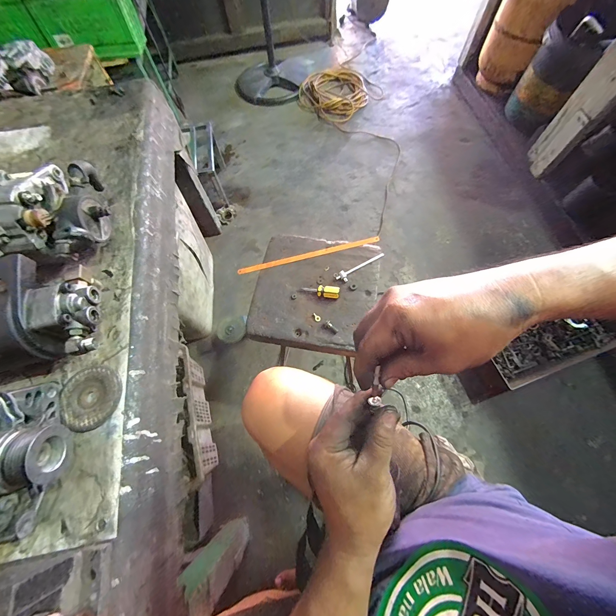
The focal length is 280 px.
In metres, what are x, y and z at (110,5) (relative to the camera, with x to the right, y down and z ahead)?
(-0.693, -1.061, 0.979)

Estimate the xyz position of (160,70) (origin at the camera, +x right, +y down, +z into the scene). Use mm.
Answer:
(-709, -1143, 1340)

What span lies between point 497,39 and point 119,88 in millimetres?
1579

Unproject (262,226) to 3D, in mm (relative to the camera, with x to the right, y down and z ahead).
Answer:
(-209, -372, 1268)

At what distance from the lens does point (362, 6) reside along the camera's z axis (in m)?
1.81

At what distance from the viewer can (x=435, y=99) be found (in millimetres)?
1563

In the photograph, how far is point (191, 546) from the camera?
0.71 metres

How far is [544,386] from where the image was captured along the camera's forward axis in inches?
36.61

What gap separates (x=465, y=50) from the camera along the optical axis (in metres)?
1.52

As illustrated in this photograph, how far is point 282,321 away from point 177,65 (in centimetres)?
203.0

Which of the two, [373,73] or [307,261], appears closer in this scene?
[307,261]

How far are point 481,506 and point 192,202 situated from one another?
1216 millimetres

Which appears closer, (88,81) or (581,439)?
(581,439)

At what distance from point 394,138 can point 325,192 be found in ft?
1.75

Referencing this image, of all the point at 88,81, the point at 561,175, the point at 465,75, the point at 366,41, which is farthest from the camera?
the point at 366,41

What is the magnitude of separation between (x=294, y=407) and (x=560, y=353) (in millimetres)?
998

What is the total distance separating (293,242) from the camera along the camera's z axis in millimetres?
620

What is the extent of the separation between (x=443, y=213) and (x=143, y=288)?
4.088 ft

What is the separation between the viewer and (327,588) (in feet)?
0.79

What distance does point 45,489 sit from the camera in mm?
379

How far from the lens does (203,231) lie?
1189 millimetres

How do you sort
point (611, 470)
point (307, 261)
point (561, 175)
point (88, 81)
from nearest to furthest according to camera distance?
1. point (307, 261)
2. point (611, 470)
3. point (88, 81)
4. point (561, 175)
